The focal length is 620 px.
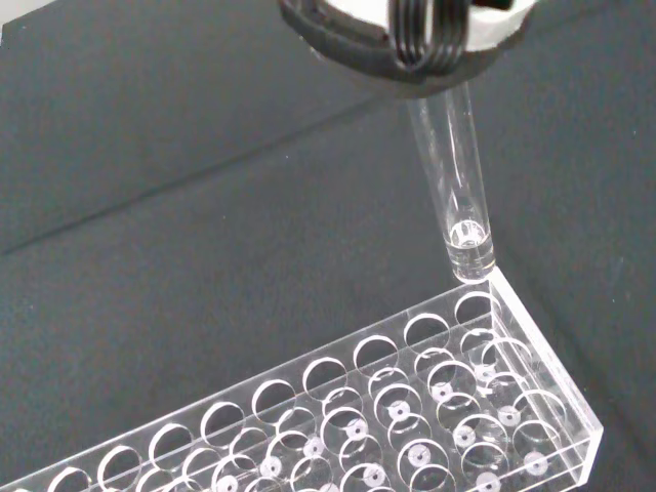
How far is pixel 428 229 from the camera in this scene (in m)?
0.386

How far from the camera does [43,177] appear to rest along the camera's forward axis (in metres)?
0.507

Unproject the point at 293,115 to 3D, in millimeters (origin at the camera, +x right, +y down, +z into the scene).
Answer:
(-28, -100, 475)

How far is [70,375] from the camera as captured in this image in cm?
39.2

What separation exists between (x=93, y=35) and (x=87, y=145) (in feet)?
0.509

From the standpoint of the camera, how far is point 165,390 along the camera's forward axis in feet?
1.211

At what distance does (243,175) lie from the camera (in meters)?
0.453

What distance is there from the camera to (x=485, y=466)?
29.6 cm

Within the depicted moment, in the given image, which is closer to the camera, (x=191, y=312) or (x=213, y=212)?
(x=191, y=312)

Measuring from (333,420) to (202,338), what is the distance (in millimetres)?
108

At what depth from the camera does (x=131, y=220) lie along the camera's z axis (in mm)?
455

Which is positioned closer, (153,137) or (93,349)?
(93,349)

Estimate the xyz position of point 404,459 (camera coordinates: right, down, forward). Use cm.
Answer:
(3.5, 10.3, 30.5)

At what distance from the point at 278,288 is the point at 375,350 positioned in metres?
0.087

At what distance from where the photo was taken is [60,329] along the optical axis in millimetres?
414

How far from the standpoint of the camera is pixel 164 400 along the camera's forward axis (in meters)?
0.366

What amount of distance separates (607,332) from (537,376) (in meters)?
0.083

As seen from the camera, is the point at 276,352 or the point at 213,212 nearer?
the point at 276,352

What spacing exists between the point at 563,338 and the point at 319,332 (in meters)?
0.133

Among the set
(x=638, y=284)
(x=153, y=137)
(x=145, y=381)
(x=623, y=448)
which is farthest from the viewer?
(x=153, y=137)

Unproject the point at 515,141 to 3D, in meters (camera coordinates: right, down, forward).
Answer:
(0.119, -0.068, 0.408)

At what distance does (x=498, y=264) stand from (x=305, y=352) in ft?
0.400

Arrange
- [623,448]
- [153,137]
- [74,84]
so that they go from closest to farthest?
1. [623,448]
2. [153,137]
3. [74,84]
